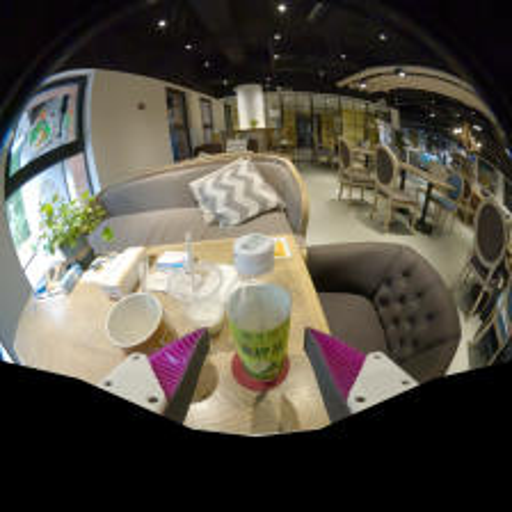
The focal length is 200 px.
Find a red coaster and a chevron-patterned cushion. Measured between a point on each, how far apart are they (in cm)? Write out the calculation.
Red coaster: at (241, 376), depth ≈ 25.8 cm
Chevron-patterned cushion: at (236, 195), depth ≈ 112.5 cm
Gap across the image ≈ 53.6 cm
Depth gap = 112.5 - 25.8 = 86.7 cm
Straight-line distance = √(gap across the image² + depth gap²) = √(53.6² + 86.7²) = 101.9 cm
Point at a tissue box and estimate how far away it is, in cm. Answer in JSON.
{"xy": [120, 277], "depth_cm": 38.4}
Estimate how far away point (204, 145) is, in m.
3.437
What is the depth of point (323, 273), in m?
0.684
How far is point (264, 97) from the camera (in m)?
4.414
